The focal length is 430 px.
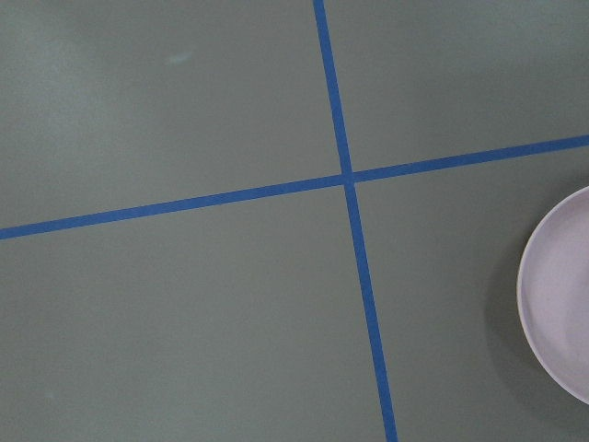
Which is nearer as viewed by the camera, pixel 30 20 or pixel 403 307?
pixel 403 307

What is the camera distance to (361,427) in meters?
0.386

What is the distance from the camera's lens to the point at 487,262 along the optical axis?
15.40 inches

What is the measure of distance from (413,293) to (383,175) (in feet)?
0.369

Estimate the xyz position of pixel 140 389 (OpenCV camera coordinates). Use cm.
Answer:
(-14.3, 15.5, 39.6)

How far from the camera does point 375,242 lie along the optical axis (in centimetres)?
39.7

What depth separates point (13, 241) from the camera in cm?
41.1

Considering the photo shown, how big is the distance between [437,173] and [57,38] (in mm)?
396

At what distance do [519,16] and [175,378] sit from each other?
472mm

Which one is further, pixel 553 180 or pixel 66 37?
pixel 66 37

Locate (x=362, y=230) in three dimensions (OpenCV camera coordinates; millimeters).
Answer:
(63, 7, 398)

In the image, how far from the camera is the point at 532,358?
38.3 centimetres

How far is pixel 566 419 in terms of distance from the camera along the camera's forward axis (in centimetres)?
37.9

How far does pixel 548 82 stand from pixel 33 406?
572 mm

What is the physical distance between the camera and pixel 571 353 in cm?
37.6

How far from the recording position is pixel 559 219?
1.227ft

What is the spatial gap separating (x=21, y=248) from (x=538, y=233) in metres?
0.475

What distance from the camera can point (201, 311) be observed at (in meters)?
0.399

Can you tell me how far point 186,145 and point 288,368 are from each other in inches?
9.08

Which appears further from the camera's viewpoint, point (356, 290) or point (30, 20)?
point (30, 20)

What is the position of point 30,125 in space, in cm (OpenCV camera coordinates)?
(-25.9, -9.5, 41.9)
